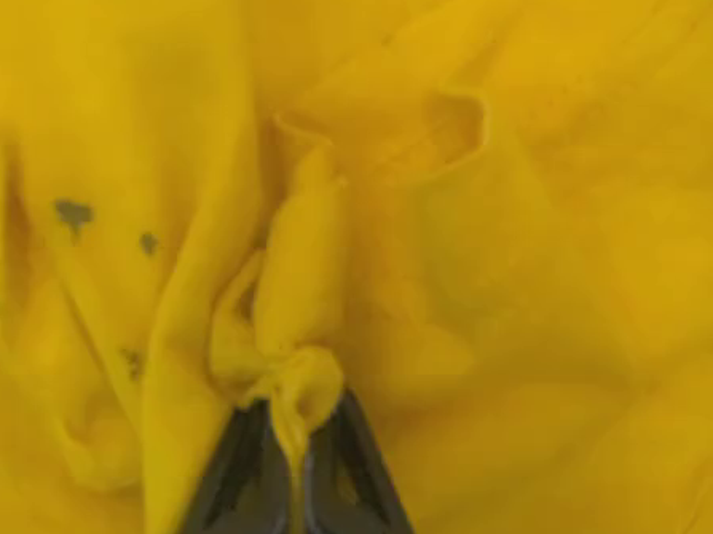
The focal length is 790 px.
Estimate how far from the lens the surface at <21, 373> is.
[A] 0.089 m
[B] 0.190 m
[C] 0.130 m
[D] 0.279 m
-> A
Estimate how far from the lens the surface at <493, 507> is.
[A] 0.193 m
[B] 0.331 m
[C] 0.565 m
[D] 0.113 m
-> D
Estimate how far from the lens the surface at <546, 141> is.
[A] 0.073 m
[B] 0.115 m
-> B
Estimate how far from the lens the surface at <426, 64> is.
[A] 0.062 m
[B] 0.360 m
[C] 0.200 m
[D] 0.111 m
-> D
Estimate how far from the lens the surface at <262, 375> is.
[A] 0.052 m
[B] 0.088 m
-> B
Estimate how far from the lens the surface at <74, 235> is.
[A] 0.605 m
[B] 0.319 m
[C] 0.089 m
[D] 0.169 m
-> C
